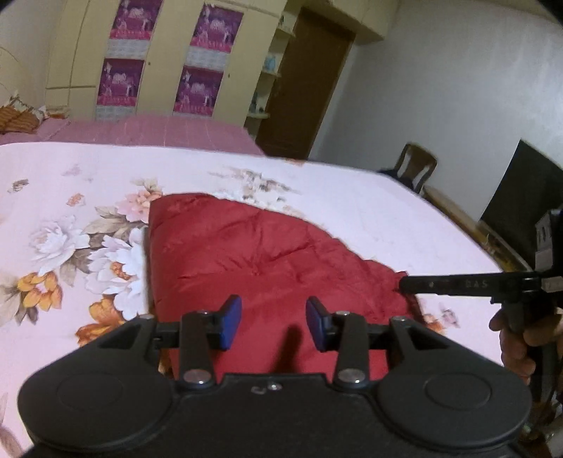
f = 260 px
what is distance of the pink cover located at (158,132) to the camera About 1.343 m.
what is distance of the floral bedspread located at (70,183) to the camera About 0.310 m.
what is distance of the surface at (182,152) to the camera About 0.515 m.
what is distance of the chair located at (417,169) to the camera About 1.971 m.
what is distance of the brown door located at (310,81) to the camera About 2.591 m.
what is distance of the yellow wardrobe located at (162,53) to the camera About 1.573 m.
